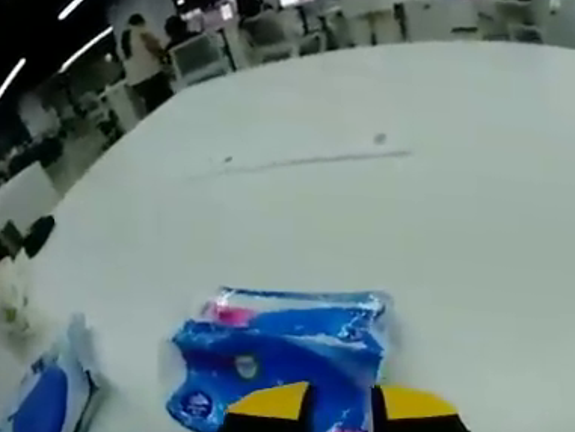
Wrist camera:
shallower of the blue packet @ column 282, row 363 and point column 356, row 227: The blue packet @ column 282, row 363
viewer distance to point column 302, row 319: 18.1 centimeters
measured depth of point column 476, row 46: 60.7 centimeters
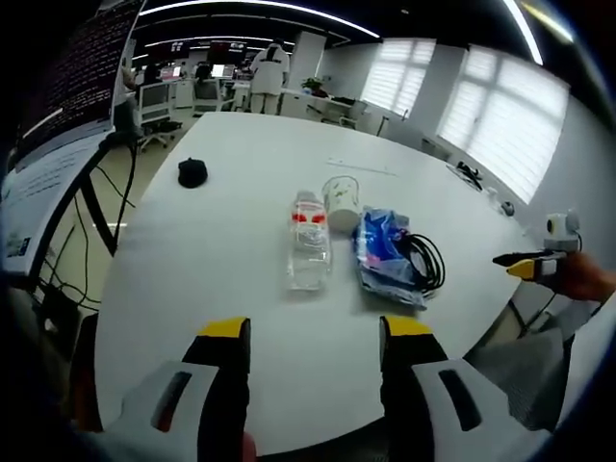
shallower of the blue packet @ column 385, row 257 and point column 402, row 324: Point column 402, row 324
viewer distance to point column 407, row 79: 282.3 centimeters
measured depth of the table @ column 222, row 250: 25.9 centimeters
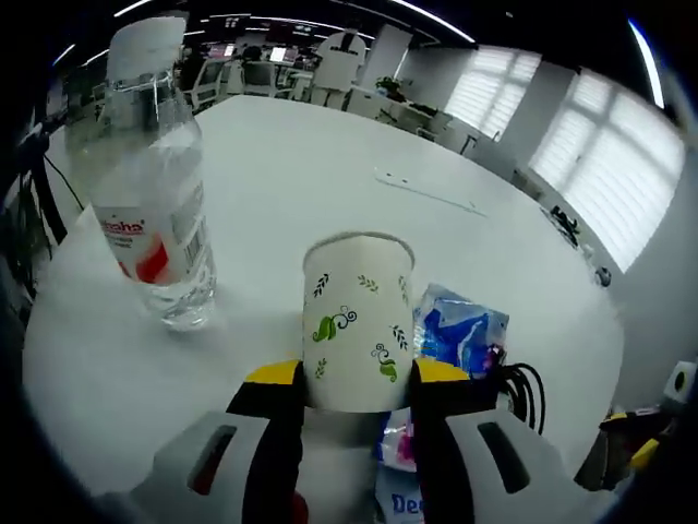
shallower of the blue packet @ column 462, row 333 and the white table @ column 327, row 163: The blue packet
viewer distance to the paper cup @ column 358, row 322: 9.3 centimeters
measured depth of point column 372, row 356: 8.8 centimeters
